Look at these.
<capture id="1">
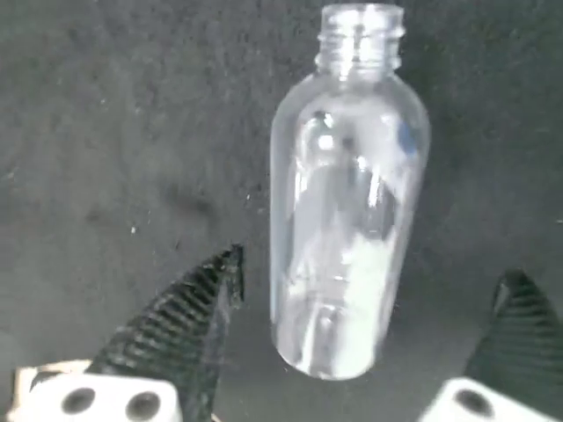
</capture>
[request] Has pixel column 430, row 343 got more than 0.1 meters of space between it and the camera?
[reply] Yes
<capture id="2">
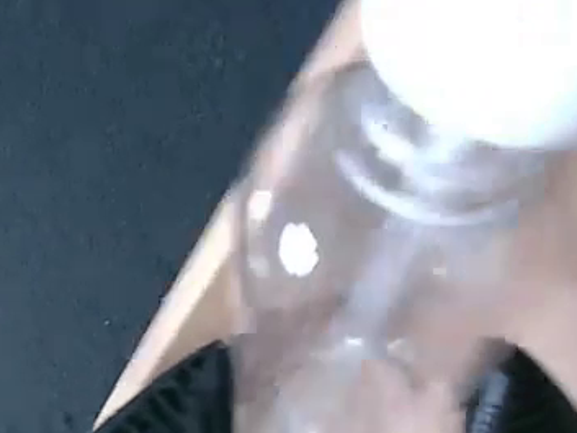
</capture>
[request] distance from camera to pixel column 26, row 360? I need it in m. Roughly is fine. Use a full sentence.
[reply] Pixel column 26, row 360 has a depth from the camera of 0.30 meters.
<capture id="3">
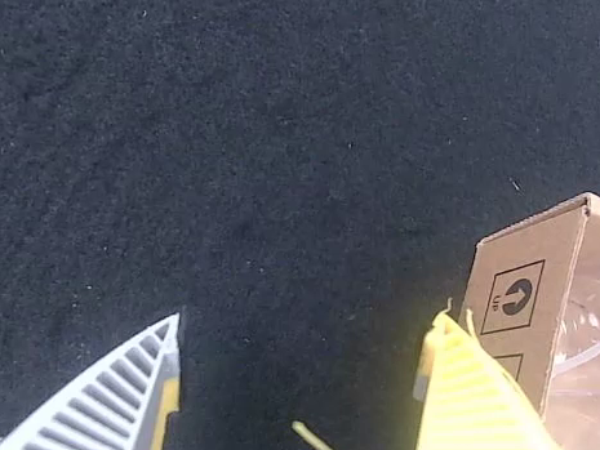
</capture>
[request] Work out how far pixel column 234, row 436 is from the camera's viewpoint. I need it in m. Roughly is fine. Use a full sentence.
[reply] The distance from the camera to pixel column 234, row 436 is 0.17 meters.
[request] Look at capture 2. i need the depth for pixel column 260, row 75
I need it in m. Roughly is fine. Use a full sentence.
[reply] The camera is separated from pixel column 260, row 75 by 0.18 meters.
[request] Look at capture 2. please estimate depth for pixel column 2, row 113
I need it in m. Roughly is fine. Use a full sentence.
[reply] From where the picture was taken, pixel column 2, row 113 is about 0.27 meters away.
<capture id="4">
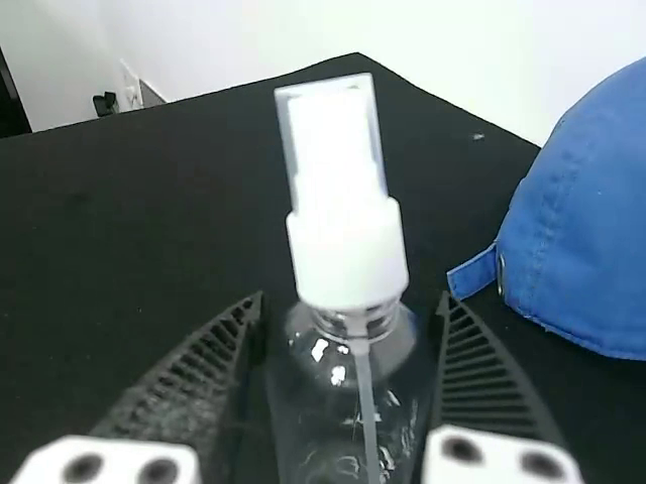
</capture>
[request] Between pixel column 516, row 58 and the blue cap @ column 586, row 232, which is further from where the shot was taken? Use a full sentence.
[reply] Between pixel column 516, row 58 and the blue cap @ column 586, row 232, the one that lies farther from the camera is pixel column 516, row 58.
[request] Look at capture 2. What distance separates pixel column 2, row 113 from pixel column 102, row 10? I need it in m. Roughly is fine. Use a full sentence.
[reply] The real-world distance between pixel column 2, row 113 and pixel column 102, row 10 is approximately 0.07 meters.
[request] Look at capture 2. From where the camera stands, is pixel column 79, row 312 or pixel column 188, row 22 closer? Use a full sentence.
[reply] Of the two, pixel column 79, row 312 and pixel column 188, row 22, the one nearest the camera is pixel column 188, row 22.
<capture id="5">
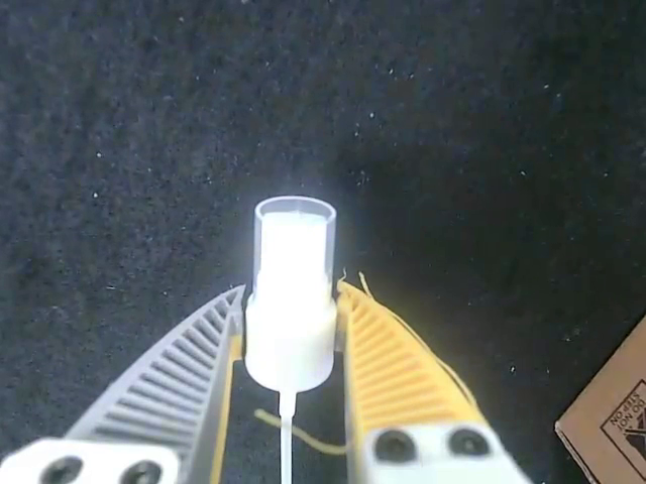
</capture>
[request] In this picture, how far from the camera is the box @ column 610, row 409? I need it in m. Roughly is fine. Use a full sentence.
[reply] From the lens, the box @ column 610, row 409 is about 0.16 meters away.
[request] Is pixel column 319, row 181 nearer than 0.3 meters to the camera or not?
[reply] Yes
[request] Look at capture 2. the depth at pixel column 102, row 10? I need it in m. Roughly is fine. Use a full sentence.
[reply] Pixel column 102, row 10 sits 0.22 meters from the camera.
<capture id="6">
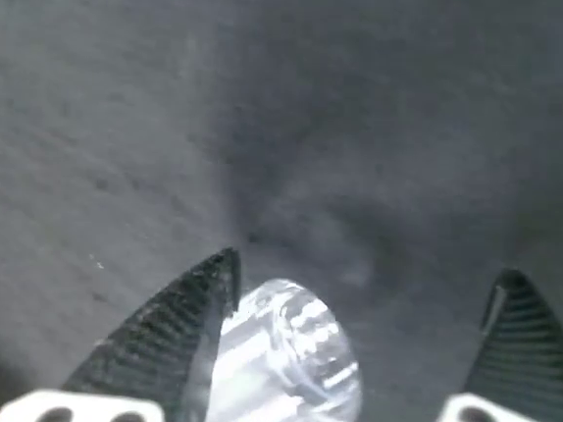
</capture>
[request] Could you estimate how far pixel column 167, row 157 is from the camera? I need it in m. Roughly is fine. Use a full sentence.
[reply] The depth of pixel column 167, row 157 is 0.11 meters.
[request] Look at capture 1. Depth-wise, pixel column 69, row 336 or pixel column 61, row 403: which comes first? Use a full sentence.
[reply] For pixel column 69, row 336 versus pixel column 61, row 403, closer to the camera is pixel column 61, row 403.
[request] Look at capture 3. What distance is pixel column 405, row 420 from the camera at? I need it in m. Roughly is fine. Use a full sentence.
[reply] The distance from the camera to pixel column 405, row 420 is 0.19 meters.
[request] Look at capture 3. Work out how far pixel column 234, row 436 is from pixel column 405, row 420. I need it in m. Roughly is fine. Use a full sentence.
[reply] The direct distance between pixel column 234, row 436 and pixel column 405, row 420 works out to 0.06 meters.
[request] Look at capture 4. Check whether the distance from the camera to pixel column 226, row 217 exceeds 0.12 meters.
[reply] Yes
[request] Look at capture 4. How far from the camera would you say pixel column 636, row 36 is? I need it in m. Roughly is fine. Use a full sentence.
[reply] The distance between the camera and pixel column 636, row 36 comes out to 0.28 meters.
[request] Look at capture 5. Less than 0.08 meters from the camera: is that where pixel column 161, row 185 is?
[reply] No
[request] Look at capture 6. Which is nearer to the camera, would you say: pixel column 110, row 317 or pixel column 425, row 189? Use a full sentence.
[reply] Of pixel column 110, row 317 and pixel column 425, row 189, the one in front from the camera's view is pixel column 425, row 189.
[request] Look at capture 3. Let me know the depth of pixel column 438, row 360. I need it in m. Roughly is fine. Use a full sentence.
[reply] By my estimate, pixel column 438, row 360 is 0.12 meters from the camera.
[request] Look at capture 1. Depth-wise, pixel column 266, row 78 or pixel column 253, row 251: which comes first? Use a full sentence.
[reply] For pixel column 266, row 78 versus pixel column 253, row 251, closer to the camera is pixel column 266, row 78.
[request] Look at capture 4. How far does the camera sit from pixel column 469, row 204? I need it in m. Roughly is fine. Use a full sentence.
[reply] The range from the camera to pixel column 469, row 204 is 0.29 meters.
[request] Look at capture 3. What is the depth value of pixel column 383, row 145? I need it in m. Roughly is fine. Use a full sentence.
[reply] From the lens, pixel column 383, row 145 is about 0.22 meters away.
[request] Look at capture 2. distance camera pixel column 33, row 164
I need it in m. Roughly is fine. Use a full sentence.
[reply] Pixel column 33, row 164 has a depth from the camera of 0.26 meters.
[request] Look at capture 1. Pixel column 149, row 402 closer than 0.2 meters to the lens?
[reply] Yes
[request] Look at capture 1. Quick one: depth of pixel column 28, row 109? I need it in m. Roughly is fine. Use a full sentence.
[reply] From where the picture was taken, pixel column 28, row 109 is about 0.14 meters away.
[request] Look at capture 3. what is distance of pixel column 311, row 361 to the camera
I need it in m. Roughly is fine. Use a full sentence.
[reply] The camera depth at pixel column 311, row 361 is 0.19 meters.
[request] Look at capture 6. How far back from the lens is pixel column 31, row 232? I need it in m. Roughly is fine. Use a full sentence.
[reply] The camera depth at pixel column 31, row 232 is 0.13 meters.
